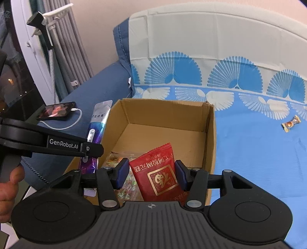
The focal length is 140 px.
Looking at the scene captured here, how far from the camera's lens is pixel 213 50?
508 millimetres

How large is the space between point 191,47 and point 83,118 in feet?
1.683

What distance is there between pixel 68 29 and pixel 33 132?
1044 millimetres

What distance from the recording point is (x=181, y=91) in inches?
25.08

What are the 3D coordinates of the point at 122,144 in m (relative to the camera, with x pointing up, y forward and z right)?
(-0.049, 0.432, -0.089)

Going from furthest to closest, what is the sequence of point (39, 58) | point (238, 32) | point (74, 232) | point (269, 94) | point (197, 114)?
point (39, 58) → point (269, 94) → point (238, 32) → point (197, 114) → point (74, 232)

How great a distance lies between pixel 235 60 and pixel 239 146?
38.1cm

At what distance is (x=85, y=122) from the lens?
1.363 feet

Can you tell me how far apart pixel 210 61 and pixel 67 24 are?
0.952m

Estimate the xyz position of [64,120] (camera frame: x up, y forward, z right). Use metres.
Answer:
(0.023, 0.376, -0.265)

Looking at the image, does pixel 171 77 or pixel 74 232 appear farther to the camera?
pixel 171 77

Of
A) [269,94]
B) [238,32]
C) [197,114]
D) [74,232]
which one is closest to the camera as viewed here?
[74,232]

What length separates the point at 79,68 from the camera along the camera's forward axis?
882 mm

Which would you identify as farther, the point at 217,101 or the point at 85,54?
the point at 85,54

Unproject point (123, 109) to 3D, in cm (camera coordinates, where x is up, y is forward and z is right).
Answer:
(6.2, 45.7, -9.4)

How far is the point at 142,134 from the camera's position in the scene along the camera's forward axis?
453 mm

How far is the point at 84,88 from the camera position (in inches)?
20.33

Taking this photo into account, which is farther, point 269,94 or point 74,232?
point 269,94

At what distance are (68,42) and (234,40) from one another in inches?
38.90

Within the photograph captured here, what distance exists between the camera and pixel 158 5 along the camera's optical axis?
564mm

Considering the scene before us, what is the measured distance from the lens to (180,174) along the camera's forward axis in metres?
0.111

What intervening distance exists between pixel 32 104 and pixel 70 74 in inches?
24.11

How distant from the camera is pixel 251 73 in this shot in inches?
19.35
